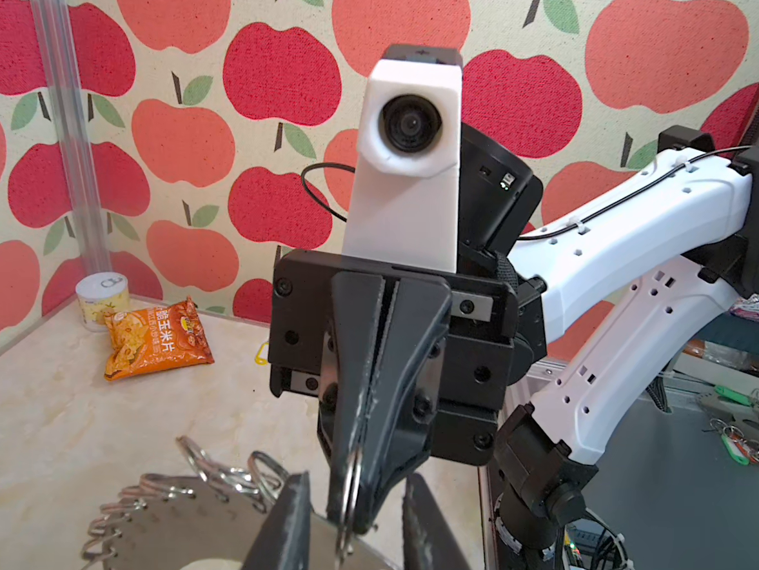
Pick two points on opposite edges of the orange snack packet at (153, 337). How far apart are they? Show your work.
Physical size ≈ 9.8 cm
Edges: (148, 308), (159, 371)
Size in the image = √((159 - 148)² + (371 - 308)²) = 64 px
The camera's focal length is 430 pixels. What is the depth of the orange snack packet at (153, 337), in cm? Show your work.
Depth = focal length · physical size / size in the image = 430 · 9.8 / 64 = 65.8 cm
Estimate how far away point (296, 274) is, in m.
0.17
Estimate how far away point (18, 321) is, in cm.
71.9
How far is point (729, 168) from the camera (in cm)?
32.4
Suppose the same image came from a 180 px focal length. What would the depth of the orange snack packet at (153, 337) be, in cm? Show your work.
Depth = focal length · physical size / size in the image = 180 · 9.8 / 64 = 27.6 cm
